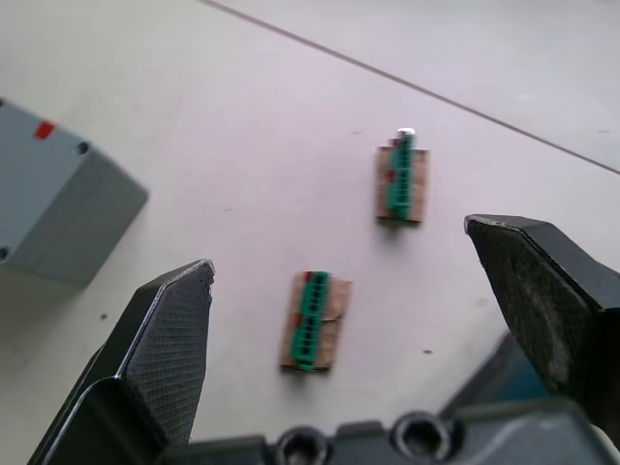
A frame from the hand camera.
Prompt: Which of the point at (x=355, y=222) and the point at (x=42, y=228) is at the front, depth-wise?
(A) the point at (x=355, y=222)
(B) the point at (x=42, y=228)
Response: B

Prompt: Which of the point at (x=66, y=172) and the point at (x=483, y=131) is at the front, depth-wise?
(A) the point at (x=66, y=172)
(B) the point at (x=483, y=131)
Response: A

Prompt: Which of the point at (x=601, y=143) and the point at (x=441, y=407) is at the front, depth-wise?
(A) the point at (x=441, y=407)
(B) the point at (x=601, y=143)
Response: A

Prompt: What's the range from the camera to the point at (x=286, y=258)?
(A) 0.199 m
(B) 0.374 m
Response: A

